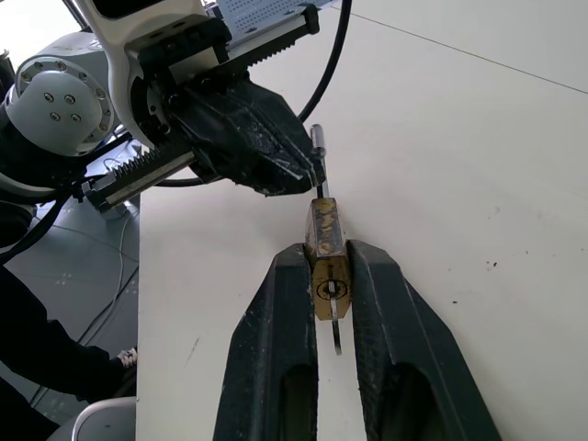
Checking: how far is the spot at pixel 20,216 from the brass padlock seen at 328,241 in millimetres?

251

So which is further, the spot at pixel 72,165 or the brass padlock seen at 328,241?

spot at pixel 72,165

Report the depth value at the spot at pixel 109,66. (Unit: millimetres)

132

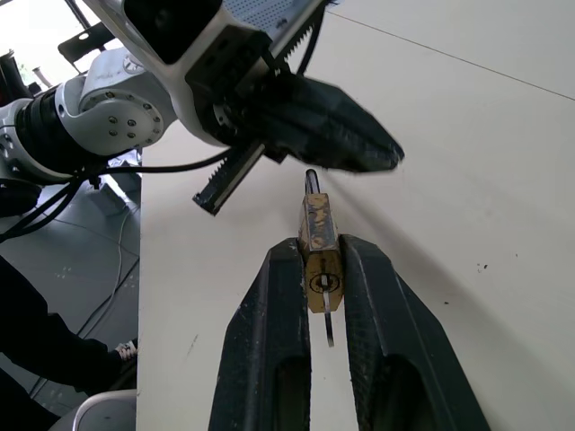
Checking: how far is the spot at pixel 211,112 from the brass padlock seen at 319,254 in millimetres?

102

So which is further, the brass padlock seen at 319,254 or the spot at pixel 211,112?

spot at pixel 211,112

Report the depth value at the spot at pixel 216,96. (Unit: millimetres)

149

